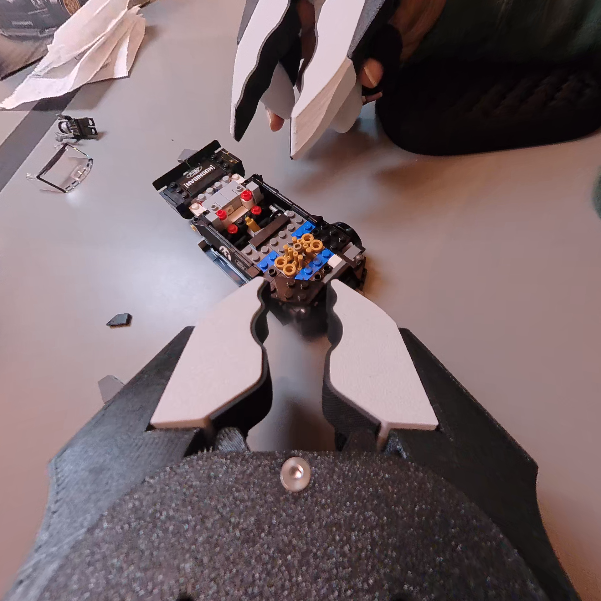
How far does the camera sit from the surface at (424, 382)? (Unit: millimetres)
~73 millimetres.
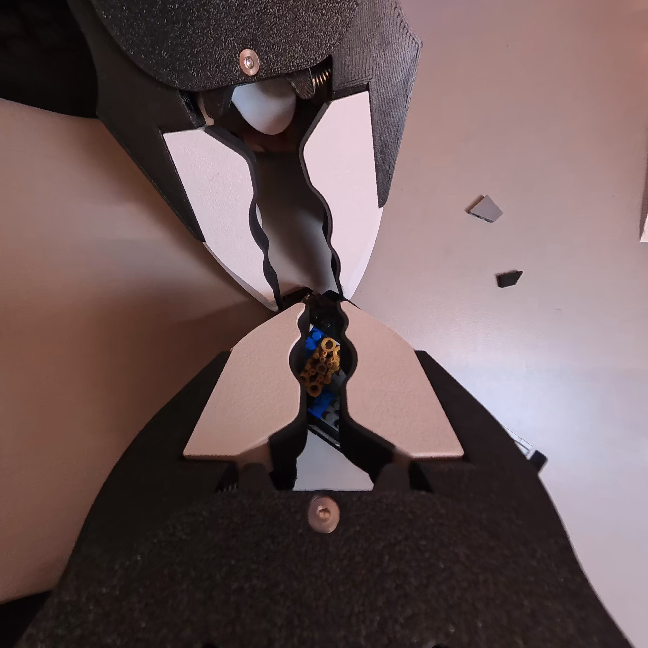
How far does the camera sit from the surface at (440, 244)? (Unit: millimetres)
~176 millimetres.
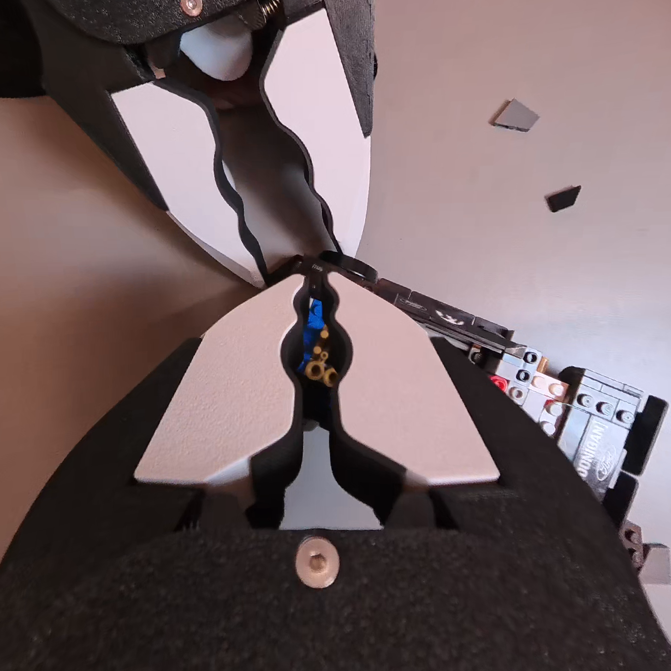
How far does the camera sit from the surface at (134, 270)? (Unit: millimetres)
~184 millimetres.
